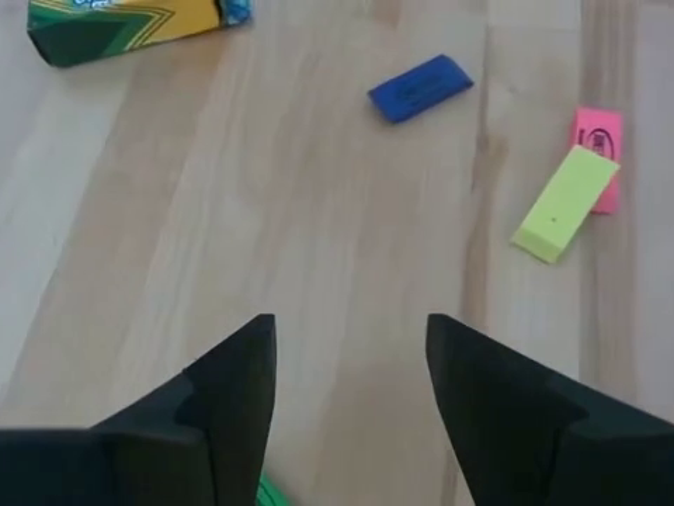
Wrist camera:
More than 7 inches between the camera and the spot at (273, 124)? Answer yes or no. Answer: Yes
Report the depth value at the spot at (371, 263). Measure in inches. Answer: ~7.7 inches
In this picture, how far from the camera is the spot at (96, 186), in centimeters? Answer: ~21.6 centimeters
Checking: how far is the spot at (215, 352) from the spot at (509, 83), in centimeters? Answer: ~20.3 centimeters
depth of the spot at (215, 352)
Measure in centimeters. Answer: ~8.3 centimeters
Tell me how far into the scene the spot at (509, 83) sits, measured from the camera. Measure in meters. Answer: ~0.225 meters
